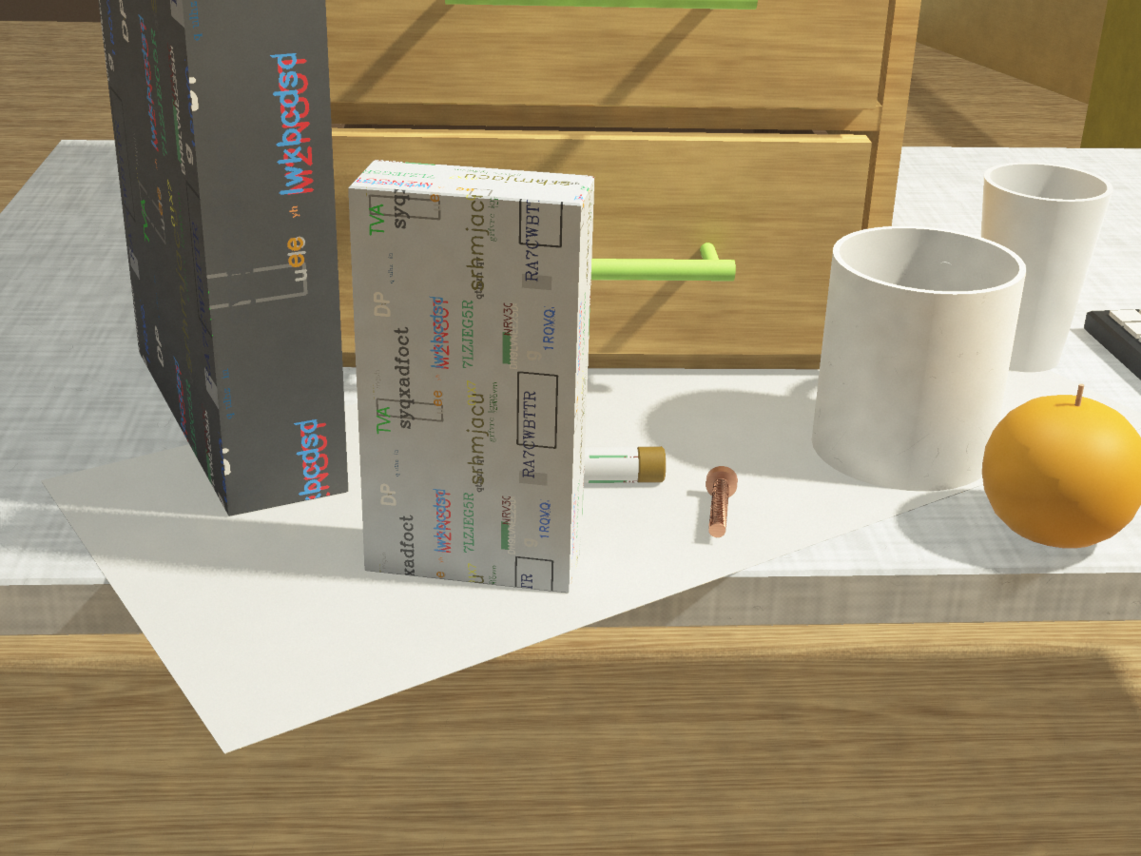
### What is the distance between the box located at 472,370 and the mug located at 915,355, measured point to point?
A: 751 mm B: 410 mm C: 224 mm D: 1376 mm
C

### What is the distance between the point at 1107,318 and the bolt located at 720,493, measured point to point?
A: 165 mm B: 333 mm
B

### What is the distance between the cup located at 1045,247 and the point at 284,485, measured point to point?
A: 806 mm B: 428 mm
B

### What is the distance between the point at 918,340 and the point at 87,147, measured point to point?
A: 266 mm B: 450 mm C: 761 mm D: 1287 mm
C

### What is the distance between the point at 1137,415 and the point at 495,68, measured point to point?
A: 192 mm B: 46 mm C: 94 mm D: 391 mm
D

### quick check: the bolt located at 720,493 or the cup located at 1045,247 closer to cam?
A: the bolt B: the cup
A

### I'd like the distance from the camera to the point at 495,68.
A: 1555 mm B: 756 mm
B

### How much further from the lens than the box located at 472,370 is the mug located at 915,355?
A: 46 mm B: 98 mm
B

